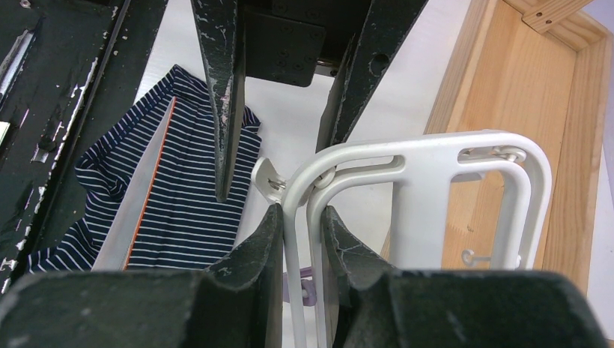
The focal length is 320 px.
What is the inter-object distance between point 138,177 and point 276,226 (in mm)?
243

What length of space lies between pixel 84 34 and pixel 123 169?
158 millimetres

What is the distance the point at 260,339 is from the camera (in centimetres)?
6.3

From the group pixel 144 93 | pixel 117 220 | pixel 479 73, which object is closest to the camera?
pixel 117 220

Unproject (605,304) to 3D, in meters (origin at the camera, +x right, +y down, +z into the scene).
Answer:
(0.417, 0.183, 0.449)

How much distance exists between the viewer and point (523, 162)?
0.153 m

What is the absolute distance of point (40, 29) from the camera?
33.2 cm

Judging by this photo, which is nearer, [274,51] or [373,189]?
[274,51]

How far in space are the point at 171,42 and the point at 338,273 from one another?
0.383 metres

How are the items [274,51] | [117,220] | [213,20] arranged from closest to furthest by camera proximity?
[213,20] → [274,51] → [117,220]

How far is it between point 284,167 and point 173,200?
123 mm

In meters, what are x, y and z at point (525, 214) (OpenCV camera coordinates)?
(0.111, 0.021, 0.164)

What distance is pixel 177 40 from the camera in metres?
0.375

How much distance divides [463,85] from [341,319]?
1.418 feet

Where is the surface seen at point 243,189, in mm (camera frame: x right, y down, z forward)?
(-66, 16, 341)

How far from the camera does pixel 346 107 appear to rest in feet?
0.477

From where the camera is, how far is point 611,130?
531 mm

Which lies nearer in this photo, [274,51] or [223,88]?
[223,88]

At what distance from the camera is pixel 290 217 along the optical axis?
136 mm

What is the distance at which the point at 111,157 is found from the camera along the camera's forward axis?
320 mm

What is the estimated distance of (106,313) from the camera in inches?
1.25

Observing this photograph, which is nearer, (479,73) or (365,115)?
(365,115)

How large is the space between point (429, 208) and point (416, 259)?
0.090ft
